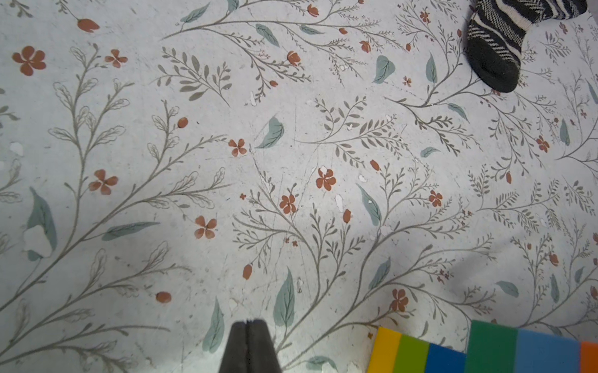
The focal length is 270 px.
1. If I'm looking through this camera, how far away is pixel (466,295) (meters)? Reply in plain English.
The range from the camera to pixel (466,295) is 0.233 meters.
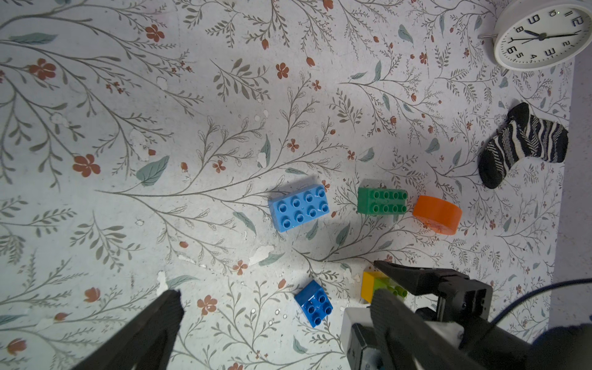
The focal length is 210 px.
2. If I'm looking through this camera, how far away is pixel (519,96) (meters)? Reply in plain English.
The range from the camera to pixel (519,96) is 0.390 meters.
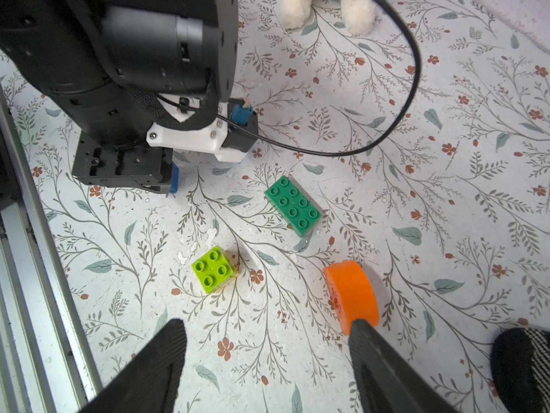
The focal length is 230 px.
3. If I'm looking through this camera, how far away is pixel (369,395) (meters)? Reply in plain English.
The range from the camera to pixel (369,395) is 0.086 meters.
